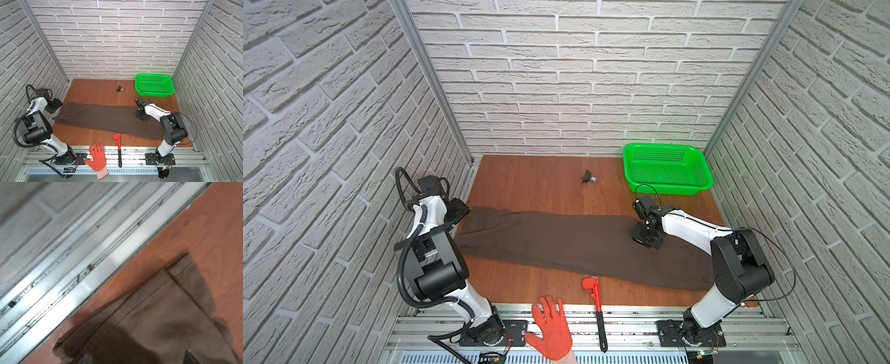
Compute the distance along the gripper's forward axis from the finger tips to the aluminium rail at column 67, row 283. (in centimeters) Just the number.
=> 10.8
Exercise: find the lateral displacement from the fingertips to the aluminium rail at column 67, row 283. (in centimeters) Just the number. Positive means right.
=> -9.9
